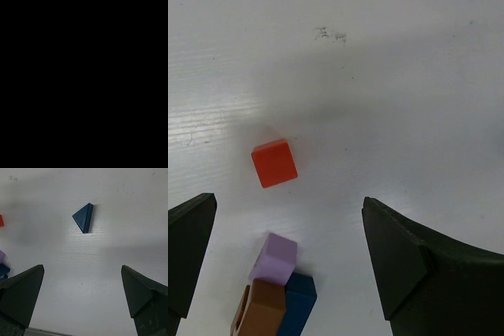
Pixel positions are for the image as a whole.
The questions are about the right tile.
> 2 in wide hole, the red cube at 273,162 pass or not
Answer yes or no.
yes
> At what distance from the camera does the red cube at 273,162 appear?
approx. 21.4 cm
